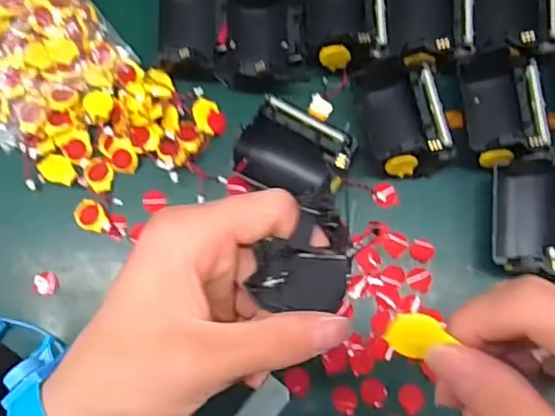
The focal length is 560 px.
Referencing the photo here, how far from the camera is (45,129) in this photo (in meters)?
0.384

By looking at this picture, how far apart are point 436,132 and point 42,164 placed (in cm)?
26.8

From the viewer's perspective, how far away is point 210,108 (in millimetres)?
390

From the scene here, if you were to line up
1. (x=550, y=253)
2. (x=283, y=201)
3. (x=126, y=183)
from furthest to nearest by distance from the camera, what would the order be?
(x=126, y=183), (x=550, y=253), (x=283, y=201)

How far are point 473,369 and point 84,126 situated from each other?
30.6 centimetres

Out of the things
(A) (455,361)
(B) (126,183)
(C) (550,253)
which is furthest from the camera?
(B) (126,183)

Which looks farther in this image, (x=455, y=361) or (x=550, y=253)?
(x=550, y=253)

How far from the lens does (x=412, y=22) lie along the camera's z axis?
40.1 cm

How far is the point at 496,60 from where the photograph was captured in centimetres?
38.5

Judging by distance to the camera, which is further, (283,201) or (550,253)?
(550,253)

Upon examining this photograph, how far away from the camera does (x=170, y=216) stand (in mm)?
211

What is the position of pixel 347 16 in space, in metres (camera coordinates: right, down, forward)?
(0.048, -0.130, 0.390)

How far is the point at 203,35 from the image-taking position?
0.396m

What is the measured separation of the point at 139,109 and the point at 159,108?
0.014m

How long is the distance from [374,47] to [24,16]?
23.7cm

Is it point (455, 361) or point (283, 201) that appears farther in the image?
point (283, 201)

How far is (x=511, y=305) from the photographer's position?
18.3cm

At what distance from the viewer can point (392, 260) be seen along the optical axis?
37.2cm

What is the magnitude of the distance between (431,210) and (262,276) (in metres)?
0.188

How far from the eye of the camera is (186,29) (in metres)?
0.399

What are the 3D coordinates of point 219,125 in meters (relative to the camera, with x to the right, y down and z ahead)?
(-0.041, -0.057, 0.393)

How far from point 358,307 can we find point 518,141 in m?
0.140

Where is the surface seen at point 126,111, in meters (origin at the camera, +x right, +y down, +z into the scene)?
(-0.104, -0.065, 0.388)
